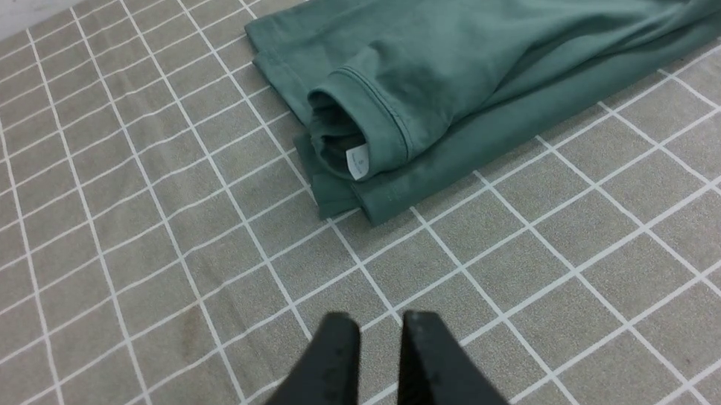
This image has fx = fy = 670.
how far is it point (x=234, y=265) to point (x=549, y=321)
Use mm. 196
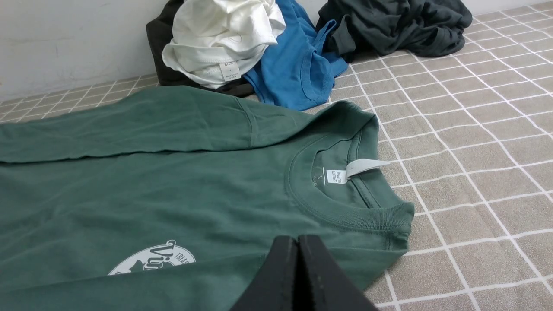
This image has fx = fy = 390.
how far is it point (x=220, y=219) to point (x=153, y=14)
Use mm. 490
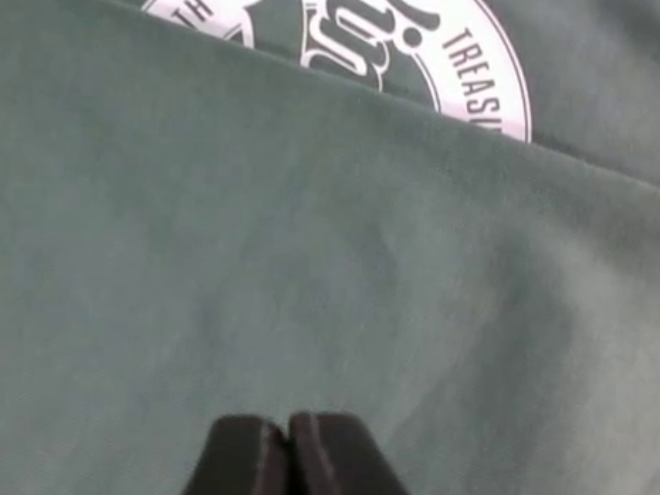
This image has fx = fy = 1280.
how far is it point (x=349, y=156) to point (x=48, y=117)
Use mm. 59
